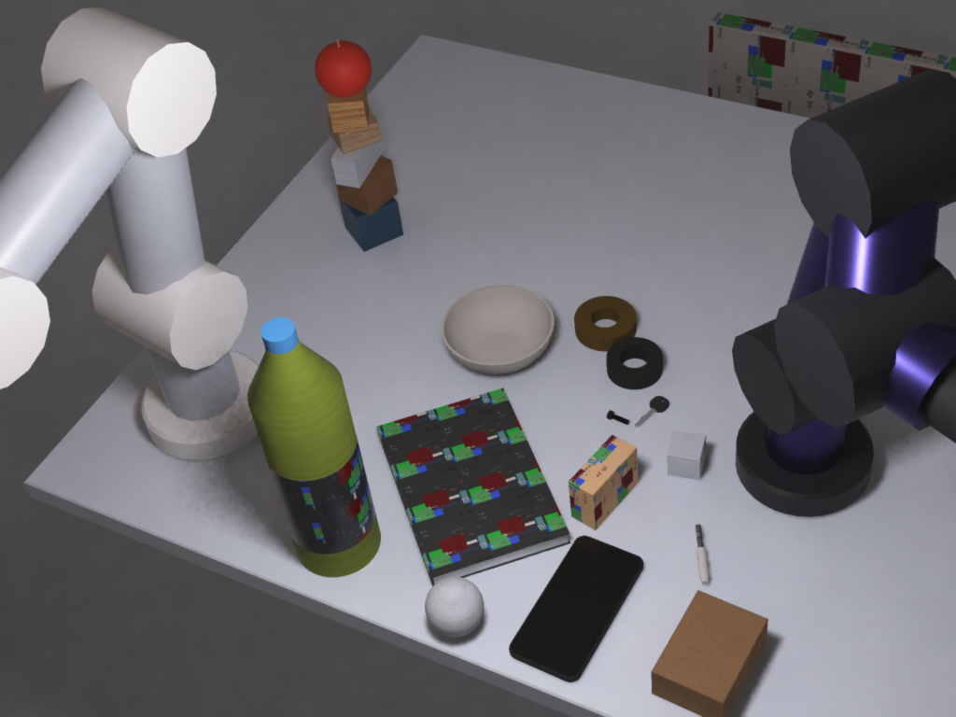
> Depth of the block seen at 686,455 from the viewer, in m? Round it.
1.5 m
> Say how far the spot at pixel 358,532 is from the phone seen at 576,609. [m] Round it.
0.2 m
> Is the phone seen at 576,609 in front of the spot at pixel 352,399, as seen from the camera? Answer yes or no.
Yes
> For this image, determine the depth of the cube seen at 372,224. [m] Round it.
1.8 m
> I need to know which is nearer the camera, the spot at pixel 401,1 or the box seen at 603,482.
The box seen at 603,482
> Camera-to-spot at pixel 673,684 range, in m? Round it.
1.3 m
